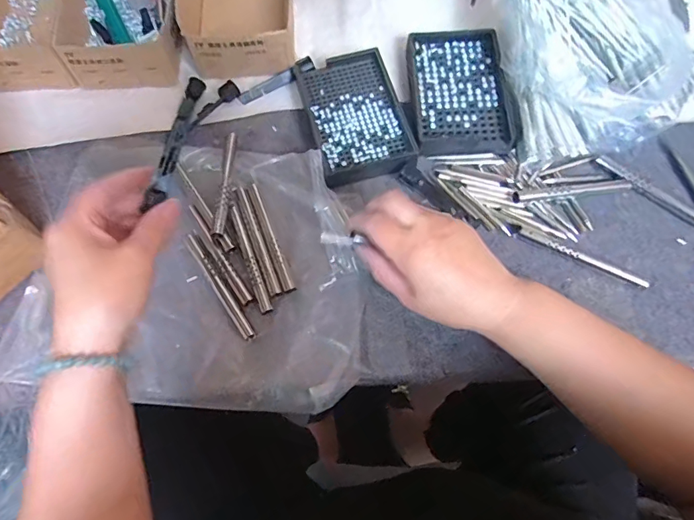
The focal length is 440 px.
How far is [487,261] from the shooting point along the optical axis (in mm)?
319

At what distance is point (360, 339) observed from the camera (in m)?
0.364

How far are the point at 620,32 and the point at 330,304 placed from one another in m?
0.373

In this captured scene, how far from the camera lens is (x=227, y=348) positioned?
14.14 inches

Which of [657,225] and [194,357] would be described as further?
[657,225]

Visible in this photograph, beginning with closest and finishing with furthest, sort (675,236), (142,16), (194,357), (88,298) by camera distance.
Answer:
(88,298) < (194,357) < (675,236) < (142,16)

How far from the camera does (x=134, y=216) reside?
311mm

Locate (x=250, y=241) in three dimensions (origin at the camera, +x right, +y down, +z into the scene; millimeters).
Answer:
(-87, -16, 390)

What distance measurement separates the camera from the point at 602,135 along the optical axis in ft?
1.420

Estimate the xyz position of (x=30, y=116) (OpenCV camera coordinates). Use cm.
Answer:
(-33.1, -14.9, 44.6)

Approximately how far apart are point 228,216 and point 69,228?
153mm

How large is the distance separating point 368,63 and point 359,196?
0.149 meters

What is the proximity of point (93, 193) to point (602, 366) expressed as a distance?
1.143 feet

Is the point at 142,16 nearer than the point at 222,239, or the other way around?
the point at 222,239

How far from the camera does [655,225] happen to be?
41.1cm

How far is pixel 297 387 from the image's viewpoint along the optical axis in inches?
13.69

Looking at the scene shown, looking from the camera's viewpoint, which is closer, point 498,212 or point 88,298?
point 88,298

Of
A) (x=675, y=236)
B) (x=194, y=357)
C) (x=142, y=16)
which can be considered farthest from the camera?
(x=142, y=16)

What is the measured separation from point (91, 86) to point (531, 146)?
451 millimetres

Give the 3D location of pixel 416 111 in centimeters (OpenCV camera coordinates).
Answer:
(6.8, -14.6, 43.7)

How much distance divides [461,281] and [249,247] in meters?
0.185

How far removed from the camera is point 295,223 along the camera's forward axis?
15.89 inches

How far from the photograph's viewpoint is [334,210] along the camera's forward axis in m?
0.410
